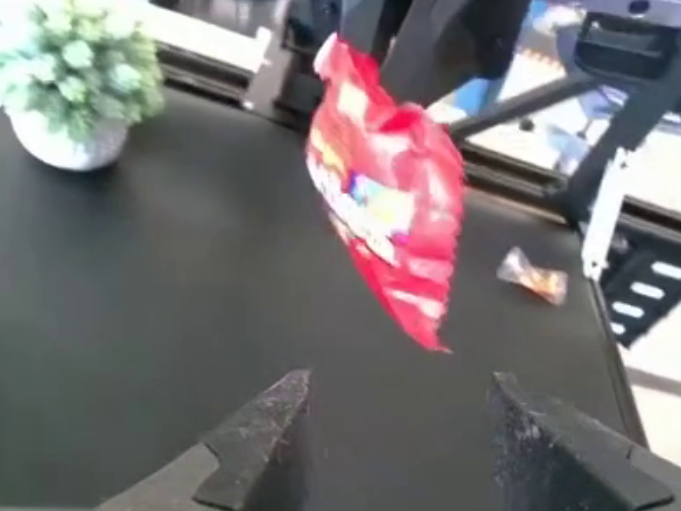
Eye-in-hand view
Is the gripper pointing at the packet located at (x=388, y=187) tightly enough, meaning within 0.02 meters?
No.
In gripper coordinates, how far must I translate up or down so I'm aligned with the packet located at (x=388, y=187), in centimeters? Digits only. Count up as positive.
3.4
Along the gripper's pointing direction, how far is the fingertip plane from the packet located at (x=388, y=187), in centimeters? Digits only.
4.8
